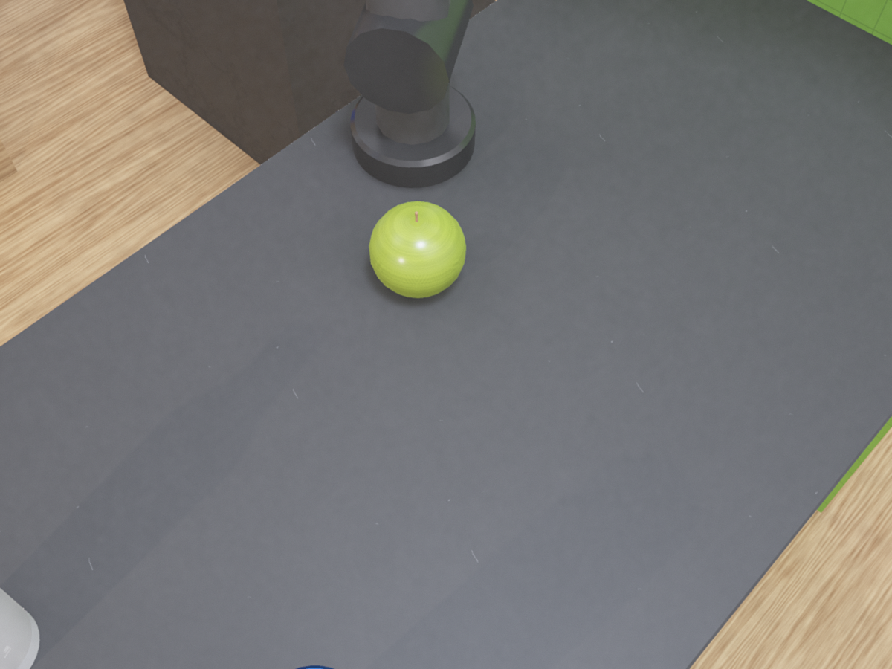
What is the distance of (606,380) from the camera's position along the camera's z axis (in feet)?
2.566

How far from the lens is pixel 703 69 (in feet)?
3.220

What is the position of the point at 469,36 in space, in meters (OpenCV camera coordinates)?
(0.024, -0.308, 1.008)

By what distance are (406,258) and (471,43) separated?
1.107 feet

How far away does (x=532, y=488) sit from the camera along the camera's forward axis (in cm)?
73.0

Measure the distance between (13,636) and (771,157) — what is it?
2.438 feet

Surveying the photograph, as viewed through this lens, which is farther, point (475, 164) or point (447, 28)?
point (475, 164)

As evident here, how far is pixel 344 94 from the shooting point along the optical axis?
183.9 cm

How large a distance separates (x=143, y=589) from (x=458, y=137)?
46.3 cm

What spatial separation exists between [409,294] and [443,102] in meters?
0.182

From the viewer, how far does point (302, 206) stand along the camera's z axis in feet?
2.890

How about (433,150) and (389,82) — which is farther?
(433,150)

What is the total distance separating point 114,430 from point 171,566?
12.5 cm

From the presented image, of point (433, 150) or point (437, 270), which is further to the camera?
point (433, 150)

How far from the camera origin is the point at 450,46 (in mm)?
781

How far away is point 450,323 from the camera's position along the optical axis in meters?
0.811

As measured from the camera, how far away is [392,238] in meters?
0.774

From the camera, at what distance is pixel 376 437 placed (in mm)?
753

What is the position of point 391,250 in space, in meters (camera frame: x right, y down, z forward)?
(-0.043, -0.066, 0.774)

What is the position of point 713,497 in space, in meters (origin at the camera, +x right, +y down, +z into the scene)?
(0.200, 0.121, 0.727)

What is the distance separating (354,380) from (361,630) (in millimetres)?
200
